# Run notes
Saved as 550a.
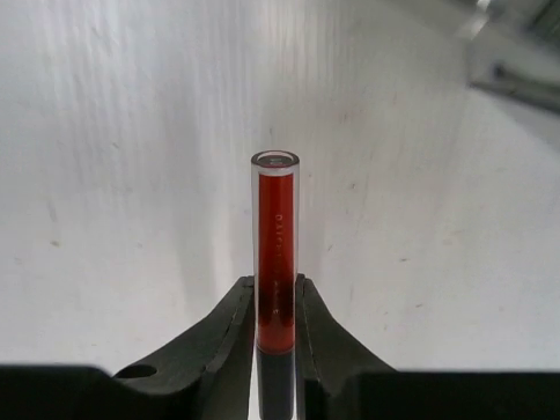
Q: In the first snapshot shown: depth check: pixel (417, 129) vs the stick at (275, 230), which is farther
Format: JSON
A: {"result": "pixel (417, 129)"}
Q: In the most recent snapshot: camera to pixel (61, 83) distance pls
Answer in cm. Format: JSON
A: {"result_cm": 17.7}
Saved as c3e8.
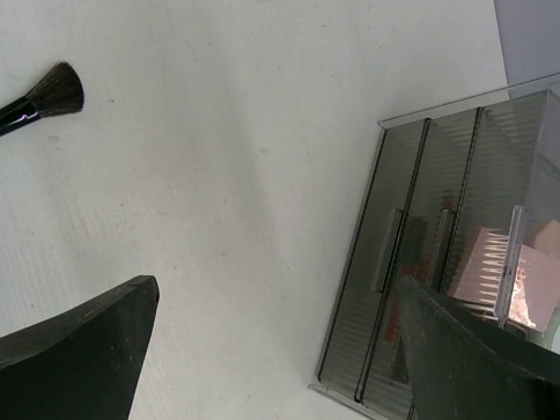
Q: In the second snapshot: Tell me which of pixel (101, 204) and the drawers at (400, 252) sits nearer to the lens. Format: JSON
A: {"result": "pixel (101, 204)"}
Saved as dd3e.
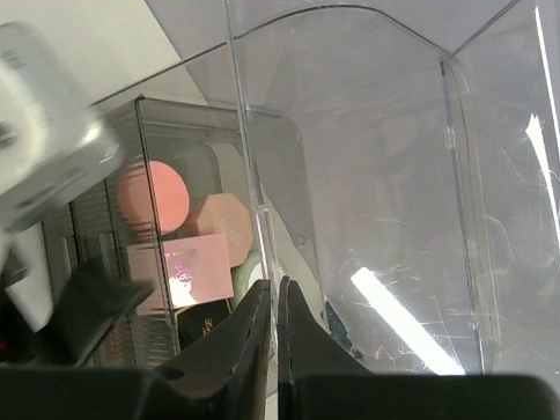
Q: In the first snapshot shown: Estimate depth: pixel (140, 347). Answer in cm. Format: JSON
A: {"result_cm": 22.9}
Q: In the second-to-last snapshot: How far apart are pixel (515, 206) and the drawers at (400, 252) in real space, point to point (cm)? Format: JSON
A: {"result_cm": 9.8}
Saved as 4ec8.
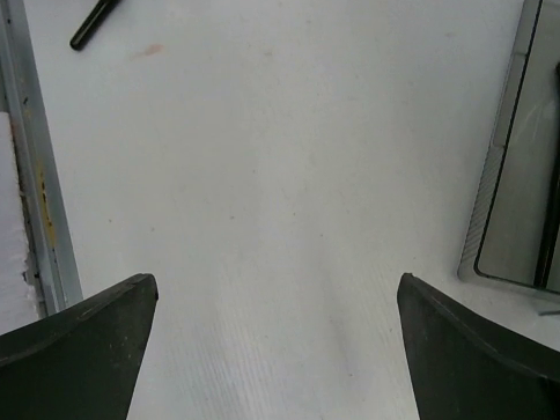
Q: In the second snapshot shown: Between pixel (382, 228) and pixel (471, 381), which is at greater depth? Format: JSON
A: {"result": "pixel (382, 228)"}
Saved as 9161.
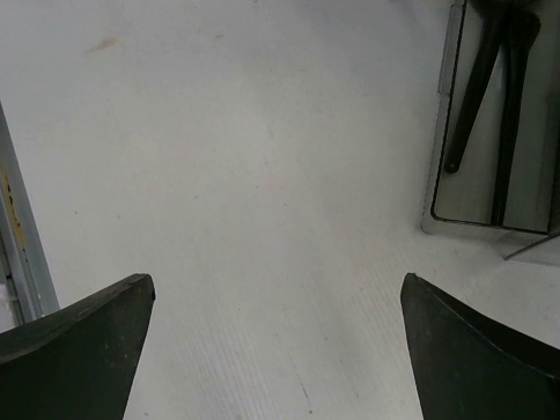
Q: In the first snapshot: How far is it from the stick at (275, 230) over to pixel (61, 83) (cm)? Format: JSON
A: {"result_cm": 10.9}
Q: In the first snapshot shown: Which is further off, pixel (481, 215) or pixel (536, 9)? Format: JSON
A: {"result": "pixel (481, 215)"}
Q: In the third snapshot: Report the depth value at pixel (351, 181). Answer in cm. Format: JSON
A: {"result_cm": 26.0}
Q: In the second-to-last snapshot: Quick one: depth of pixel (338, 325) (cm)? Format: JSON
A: {"result_cm": 33.0}
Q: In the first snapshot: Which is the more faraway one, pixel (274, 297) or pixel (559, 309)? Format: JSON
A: {"result": "pixel (559, 309)"}
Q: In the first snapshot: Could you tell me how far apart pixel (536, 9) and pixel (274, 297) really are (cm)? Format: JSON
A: {"result_cm": 15.7}
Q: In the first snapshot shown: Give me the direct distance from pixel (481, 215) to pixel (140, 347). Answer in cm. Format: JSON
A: {"result_cm": 18.4}
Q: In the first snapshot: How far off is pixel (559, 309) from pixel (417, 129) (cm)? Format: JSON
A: {"result_cm": 14.5}
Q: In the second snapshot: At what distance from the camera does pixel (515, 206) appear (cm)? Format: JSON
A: {"result_cm": 27.6}
